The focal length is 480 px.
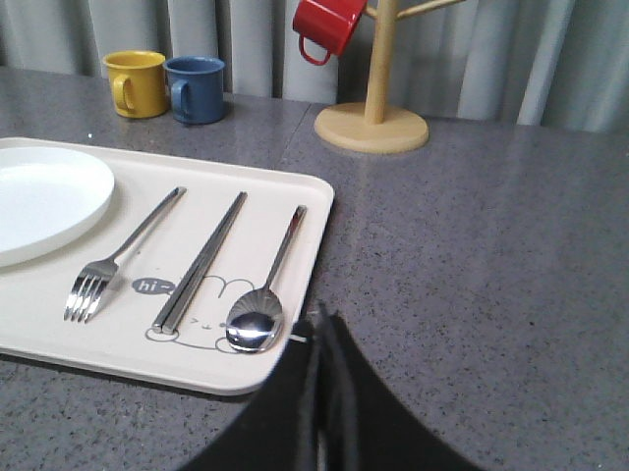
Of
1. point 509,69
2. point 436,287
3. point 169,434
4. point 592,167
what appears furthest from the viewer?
point 509,69

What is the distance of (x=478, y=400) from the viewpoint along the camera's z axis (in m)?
0.288

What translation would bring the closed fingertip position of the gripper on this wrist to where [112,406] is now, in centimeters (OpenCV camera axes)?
(-11.5, 7.1, 15.7)

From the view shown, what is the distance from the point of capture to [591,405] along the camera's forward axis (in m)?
0.290

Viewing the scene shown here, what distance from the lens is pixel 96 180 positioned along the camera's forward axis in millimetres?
465

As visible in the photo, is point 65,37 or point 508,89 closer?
point 508,89

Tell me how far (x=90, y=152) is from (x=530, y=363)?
46.3 centimetres

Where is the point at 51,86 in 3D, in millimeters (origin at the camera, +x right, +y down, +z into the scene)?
(-380, -201, 713)

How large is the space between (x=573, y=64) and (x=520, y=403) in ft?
1.753

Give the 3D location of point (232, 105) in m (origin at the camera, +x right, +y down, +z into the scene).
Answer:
(-0.113, -0.169, 0.690)

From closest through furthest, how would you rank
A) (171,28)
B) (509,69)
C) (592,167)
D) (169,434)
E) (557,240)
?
(169,434) < (557,240) < (592,167) < (509,69) < (171,28)

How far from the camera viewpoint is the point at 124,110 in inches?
24.51

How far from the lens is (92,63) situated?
0.779 meters

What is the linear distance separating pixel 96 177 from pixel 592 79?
2.075 ft

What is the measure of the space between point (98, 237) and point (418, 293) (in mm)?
263

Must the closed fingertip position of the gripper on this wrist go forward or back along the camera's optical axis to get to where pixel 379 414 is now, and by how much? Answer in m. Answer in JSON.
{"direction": "back", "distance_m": 0.042}

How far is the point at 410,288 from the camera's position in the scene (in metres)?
0.371

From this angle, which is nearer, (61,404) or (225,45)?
(61,404)

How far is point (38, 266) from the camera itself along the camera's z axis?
370 mm

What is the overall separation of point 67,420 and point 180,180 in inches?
10.83

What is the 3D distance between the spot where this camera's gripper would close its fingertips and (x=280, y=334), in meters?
0.213

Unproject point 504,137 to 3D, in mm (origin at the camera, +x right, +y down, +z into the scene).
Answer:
(253, -113, 638)

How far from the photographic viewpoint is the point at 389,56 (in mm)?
581

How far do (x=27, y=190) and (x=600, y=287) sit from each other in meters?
0.504

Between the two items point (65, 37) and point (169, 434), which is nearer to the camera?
point (169, 434)

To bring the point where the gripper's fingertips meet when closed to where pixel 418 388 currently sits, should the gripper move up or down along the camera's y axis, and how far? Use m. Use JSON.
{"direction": "down", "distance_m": 0.067}

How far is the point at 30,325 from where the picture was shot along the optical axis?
321 mm
